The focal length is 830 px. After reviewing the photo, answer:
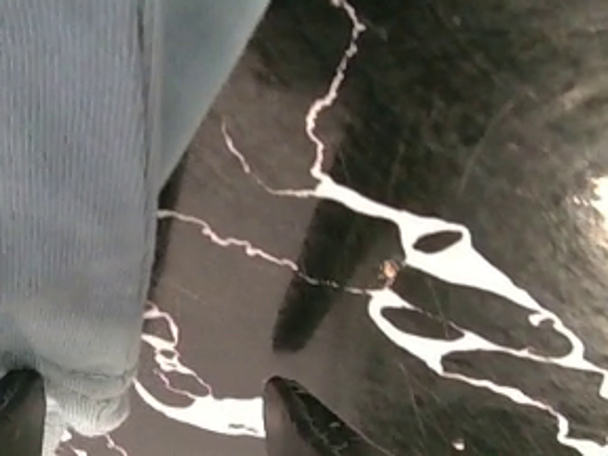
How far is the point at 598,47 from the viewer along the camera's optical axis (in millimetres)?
104

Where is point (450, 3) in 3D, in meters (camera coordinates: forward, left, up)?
(0.101, -0.016, 0.026)

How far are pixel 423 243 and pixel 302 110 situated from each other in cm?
3.0

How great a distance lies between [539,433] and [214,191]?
81 mm

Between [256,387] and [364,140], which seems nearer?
[364,140]

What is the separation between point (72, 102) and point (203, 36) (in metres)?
0.02

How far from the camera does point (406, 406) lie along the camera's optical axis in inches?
6.29

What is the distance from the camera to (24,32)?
0.292ft

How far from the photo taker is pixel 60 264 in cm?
11.2

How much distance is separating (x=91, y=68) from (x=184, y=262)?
0.165ft

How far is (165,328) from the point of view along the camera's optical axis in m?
0.15

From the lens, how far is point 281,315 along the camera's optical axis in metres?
0.14

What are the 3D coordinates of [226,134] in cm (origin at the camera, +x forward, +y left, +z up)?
(11.7, 1.1, 1.3)

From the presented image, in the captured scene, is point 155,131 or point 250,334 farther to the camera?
point 250,334

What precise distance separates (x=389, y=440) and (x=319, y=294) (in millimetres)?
45

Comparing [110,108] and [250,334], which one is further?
[250,334]

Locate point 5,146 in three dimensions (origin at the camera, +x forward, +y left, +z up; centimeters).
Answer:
(9.8, 3.7, 1.0)

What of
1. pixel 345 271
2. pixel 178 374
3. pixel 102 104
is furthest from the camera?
pixel 178 374

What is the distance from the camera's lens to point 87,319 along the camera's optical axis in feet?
0.40

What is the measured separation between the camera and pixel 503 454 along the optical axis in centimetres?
16.8

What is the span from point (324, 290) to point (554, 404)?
4.9cm

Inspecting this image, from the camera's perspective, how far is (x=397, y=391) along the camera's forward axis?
156 millimetres

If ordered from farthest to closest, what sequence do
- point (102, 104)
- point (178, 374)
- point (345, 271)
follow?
point (178, 374) > point (345, 271) > point (102, 104)
